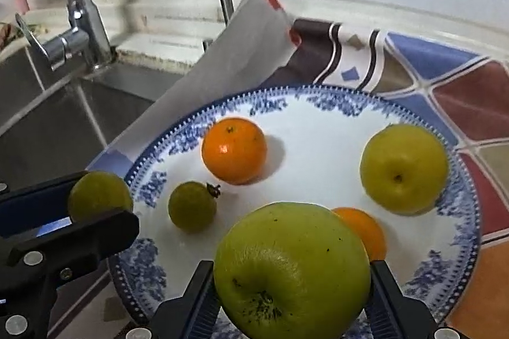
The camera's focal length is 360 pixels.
To grasp the orange at x=234, y=151, what opening width is needed?
4.0 cm

To grasp the large green apple at x=291, y=271, what opening width is needed?
4.7 cm

To grasp the small green fruit at x=192, y=203, what opening width is needed?
2.7 cm

Which one's nearer, the large green apple at x=291, y=271 or the plate at x=317, y=128?
the large green apple

